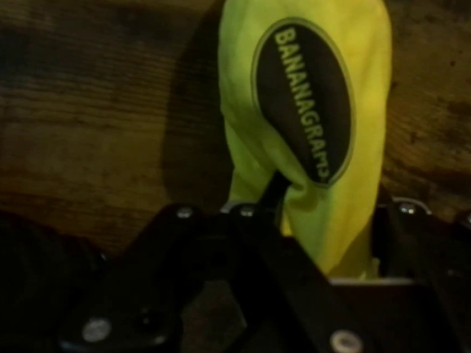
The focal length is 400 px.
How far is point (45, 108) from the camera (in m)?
0.165
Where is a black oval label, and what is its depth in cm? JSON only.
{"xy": [299, 75], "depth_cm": 12.6}
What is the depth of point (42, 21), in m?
0.159
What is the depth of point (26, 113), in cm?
16.3
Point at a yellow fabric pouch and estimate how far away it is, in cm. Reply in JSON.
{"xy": [304, 50], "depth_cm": 12.4}
